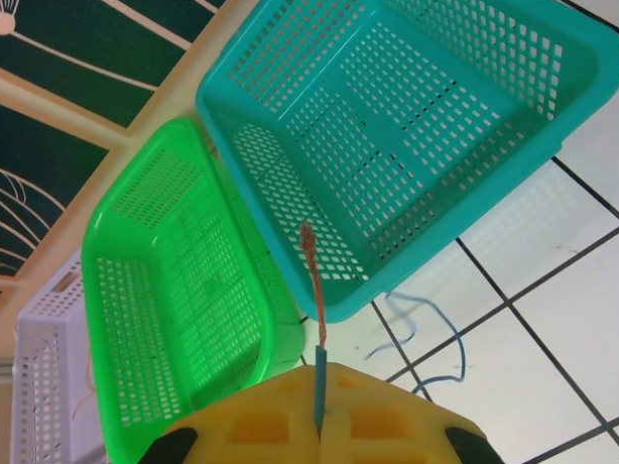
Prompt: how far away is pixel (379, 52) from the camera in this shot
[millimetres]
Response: Approx. 459 millimetres.

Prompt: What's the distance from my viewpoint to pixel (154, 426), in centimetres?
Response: Approx. 45.5 centimetres.

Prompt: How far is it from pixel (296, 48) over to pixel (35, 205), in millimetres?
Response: Approx. 440 millimetres.

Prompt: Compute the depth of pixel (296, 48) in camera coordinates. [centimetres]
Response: Approx. 48.1 centimetres.

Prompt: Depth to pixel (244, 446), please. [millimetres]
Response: Approx. 58 millimetres.

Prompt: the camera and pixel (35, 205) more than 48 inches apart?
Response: No.

